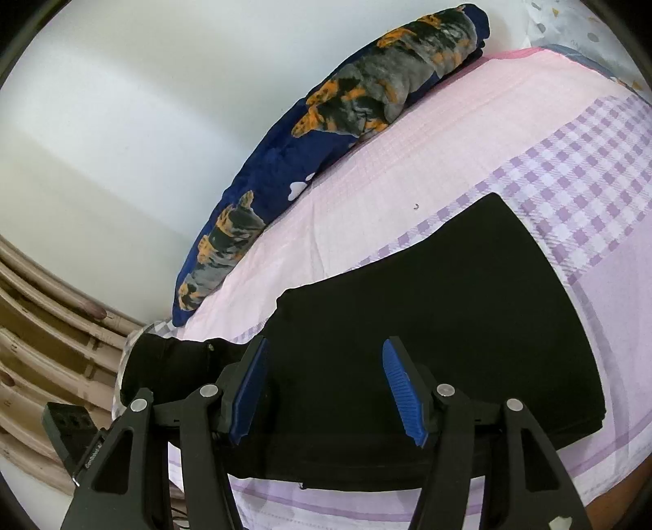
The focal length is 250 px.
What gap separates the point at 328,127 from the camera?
1.196 ft

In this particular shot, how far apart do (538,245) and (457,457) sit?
170 mm

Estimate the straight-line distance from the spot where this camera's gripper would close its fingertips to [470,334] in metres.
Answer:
0.106

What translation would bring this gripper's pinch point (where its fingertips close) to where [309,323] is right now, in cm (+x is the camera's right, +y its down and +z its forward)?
(-1.7, 1.5, 14.1)

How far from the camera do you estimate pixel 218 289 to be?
0.586 meters

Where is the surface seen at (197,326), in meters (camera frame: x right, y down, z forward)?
(-0.336, 0.133, 0.593)

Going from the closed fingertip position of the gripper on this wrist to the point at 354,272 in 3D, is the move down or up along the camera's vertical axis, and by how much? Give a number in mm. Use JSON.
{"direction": "up", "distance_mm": 41}

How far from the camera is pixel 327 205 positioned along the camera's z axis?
0.388 meters

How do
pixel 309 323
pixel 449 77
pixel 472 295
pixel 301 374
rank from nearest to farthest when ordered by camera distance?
pixel 472 295 → pixel 301 374 → pixel 309 323 → pixel 449 77

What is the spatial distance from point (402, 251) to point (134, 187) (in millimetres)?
699

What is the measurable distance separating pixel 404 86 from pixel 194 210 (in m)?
0.594

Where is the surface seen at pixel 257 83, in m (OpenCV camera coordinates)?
(-0.139, -0.401, 0.394)

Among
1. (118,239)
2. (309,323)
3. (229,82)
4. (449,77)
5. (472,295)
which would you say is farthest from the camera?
(118,239)

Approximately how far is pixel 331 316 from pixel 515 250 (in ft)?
0.603

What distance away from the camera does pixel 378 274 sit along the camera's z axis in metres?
0.239

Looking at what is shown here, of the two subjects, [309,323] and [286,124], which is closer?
[309,323]

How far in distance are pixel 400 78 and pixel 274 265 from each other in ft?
1.271

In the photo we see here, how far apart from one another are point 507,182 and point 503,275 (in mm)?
103

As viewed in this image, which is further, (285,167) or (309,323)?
(285,167)

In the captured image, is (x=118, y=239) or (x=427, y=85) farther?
(x=118, y=239)

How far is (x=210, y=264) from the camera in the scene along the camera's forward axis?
553mm

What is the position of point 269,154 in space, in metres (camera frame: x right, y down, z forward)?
(-0.099, -0.222, 0.411)

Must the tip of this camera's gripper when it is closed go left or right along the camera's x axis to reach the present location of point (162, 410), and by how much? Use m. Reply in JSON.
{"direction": "left", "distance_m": 0.057}

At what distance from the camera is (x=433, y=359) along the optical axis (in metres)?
0.164

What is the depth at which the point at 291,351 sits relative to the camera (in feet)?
0.881

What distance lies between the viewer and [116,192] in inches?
19.96

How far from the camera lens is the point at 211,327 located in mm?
520
